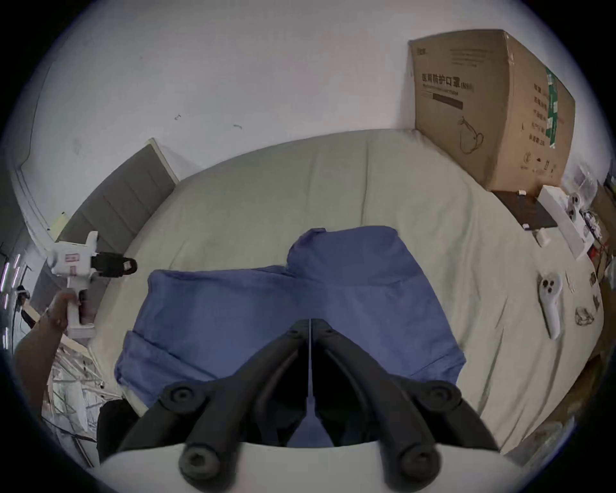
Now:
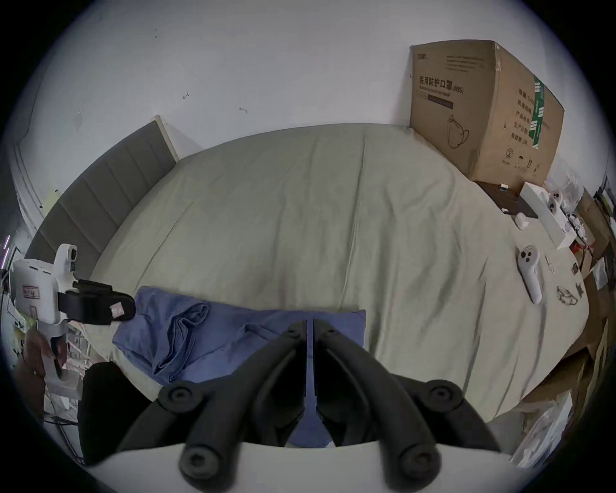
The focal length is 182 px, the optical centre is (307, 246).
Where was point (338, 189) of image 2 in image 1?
[339, 220]
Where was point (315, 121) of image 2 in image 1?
[315, 132]
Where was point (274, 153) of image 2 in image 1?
[271, 174]
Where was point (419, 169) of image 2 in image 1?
[431, 184]
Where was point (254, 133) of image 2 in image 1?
[252, 149]
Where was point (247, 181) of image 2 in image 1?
[241, 211]
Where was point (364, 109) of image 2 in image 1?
[365, 114]
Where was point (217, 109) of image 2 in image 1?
[211, 128]
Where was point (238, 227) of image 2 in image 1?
[231, 271]
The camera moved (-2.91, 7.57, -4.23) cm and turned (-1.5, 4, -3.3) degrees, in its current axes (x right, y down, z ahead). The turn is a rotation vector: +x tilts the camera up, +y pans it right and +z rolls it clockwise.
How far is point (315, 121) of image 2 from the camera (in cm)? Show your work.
Same point in image 1: (315, 132)
Lens distortion: too large to triangulate
Depth by eye ≈ 85.0 cm
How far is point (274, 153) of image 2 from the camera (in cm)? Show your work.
Same point in image 1: (271, 174)
Lens distortion: too large to triangulate
Depth by eye ≈ 62.8 cm
